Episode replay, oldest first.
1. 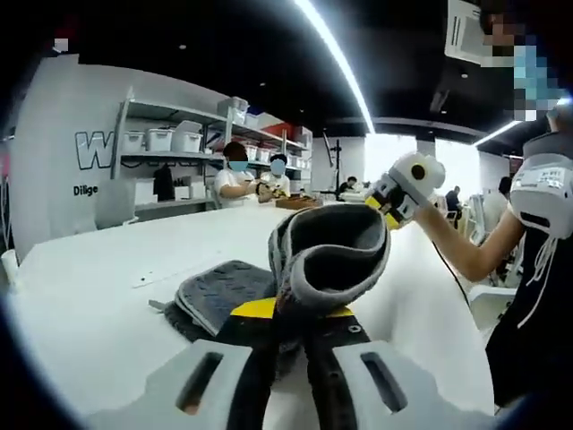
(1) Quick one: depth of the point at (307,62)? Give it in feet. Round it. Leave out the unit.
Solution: 7
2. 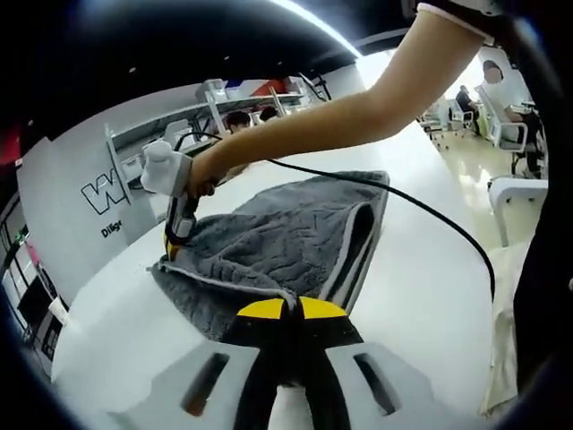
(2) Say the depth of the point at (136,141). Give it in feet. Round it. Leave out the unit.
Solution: 6
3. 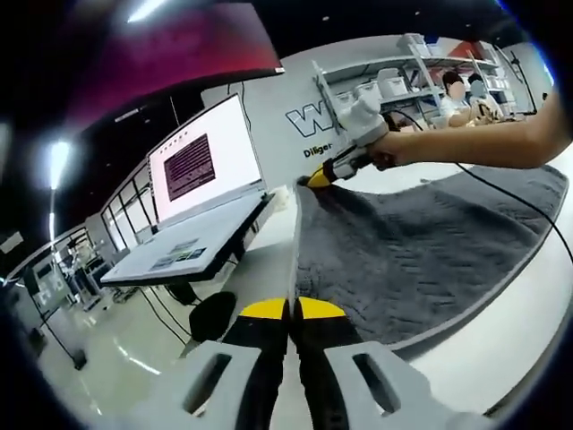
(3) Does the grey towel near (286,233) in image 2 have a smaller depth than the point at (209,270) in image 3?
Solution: No
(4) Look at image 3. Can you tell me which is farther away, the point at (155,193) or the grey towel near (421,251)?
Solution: point at (155,193)
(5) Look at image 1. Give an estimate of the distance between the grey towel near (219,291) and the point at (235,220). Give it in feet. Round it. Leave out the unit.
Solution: 2
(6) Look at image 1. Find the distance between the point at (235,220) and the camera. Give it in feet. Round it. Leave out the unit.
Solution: 3
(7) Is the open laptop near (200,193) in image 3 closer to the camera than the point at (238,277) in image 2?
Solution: No
